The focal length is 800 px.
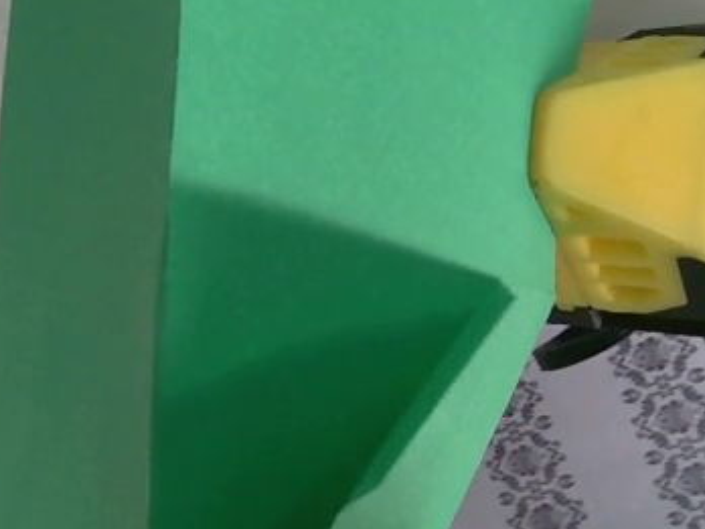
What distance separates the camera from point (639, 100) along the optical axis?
0.419 ft

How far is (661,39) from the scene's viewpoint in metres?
0.145

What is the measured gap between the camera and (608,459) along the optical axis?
74.3 centimetres

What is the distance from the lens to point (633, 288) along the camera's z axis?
16.4 cm

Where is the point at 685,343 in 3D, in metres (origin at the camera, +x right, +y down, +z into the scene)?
(0.283, 0.070, 0.722)

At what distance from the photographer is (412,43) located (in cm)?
11.1

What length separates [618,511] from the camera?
29.34 inches

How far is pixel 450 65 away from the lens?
11.6cm

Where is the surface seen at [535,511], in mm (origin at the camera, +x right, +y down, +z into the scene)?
(171, 233, 758)

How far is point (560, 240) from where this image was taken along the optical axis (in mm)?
147
